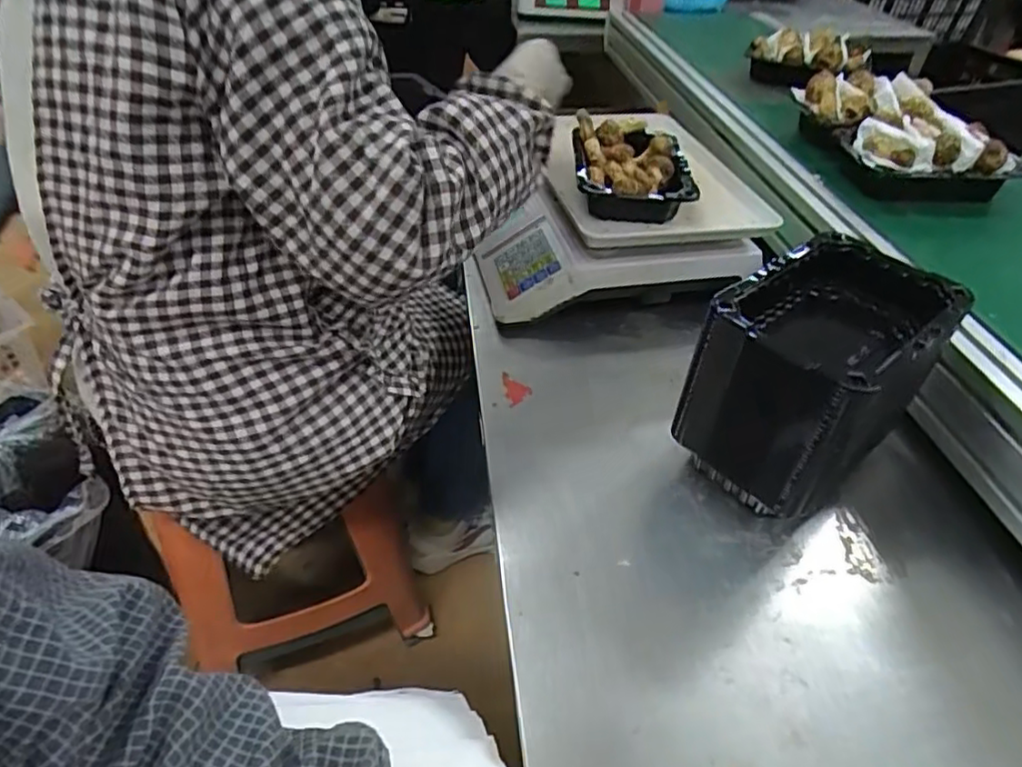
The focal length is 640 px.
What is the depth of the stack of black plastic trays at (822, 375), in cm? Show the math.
Edges: (881, 251), (720, 487)
Actual size ≈ 24.0 cm
Size in pixels = √((881 - 720)² + (487 - 251)²) = 286 px
Depth = focal length × actual size / size in pixels = 640 × 24.0 / 286 = 53.7 cm
